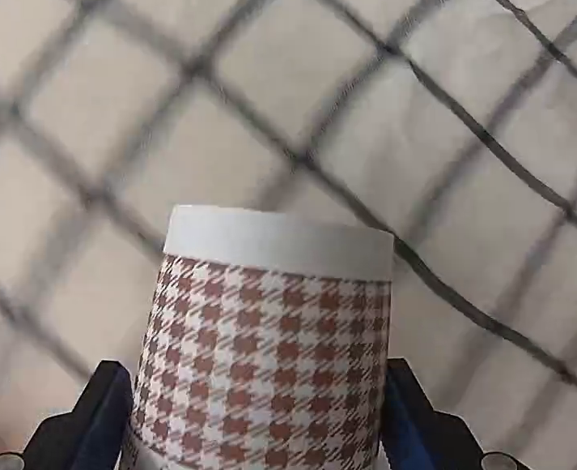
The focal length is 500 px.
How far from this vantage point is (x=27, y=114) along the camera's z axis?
0.18m

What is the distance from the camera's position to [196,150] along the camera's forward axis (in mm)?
188

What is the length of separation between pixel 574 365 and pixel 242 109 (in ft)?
0.62

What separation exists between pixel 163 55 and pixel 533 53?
0.16 metres

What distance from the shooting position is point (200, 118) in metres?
0.19

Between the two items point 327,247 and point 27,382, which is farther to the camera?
point 27,382

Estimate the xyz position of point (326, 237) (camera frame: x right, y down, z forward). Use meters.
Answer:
(0.007, 0.000, 0.096)

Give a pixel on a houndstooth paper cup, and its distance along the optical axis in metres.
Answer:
[256,423], 0.086 metres

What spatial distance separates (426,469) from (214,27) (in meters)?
0.17

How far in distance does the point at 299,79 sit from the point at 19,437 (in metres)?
0.19

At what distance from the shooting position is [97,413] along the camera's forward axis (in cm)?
8.7

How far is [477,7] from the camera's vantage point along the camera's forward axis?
196 mm

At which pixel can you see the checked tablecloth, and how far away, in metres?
(256, 36), 0.189 metres

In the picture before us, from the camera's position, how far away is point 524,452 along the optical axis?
0.20 meters

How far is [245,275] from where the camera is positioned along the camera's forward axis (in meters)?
0.09

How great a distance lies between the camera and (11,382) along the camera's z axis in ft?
0.60

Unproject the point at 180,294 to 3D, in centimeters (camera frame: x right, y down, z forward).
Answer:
(-2.2, 1.2, 9.8)

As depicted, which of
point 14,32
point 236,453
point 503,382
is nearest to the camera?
point 236,453

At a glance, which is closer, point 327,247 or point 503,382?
point 327,247
